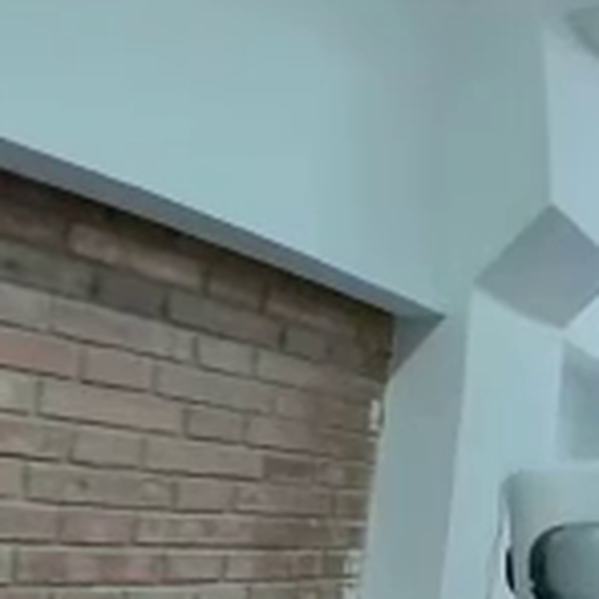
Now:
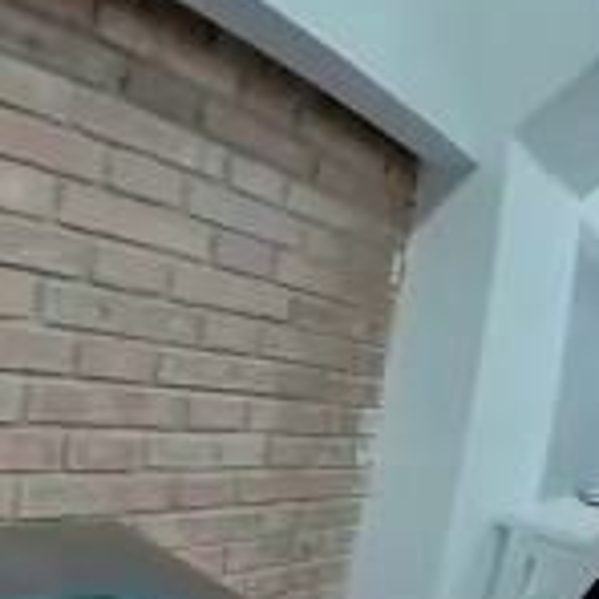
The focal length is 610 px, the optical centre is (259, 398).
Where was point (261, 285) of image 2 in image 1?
[233, 449]
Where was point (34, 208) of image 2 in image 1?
[18, 404]
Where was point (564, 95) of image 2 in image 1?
[522, 240]
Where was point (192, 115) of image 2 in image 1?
[158, 308]
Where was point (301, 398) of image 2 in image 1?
[279, 547]
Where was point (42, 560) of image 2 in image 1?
out of view
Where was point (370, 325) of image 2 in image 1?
[348, 473]
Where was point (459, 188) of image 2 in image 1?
[430, 336]
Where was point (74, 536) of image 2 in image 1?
out of view
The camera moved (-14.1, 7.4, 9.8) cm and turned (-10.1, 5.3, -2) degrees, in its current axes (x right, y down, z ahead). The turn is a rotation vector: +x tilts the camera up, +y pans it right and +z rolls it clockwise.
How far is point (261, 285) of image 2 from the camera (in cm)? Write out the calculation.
Same point in image 1: (233, 449)
Lens distortion: small
Without the rotation = (233, 449) rotated by (10.1, -5.3, 2) degrees = (176, 339)
Shift in x = 176 - 261 = -85 px
Pixels from centre = 176 - 259 = -83 px
Depth = (focal length * move right - pixels from centre * move ahead) / shift = (610 * (-14.1) - (-83) * 9.8) / (-85) = (-8601 - (-813.4)) / (-85) = -7787.6 / (-85) = 91.6 cm
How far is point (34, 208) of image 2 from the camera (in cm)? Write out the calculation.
Same point in image 1: (18, 404)
Lens distortion: too large to triangulate
Depth by eye: about 64.8 cm
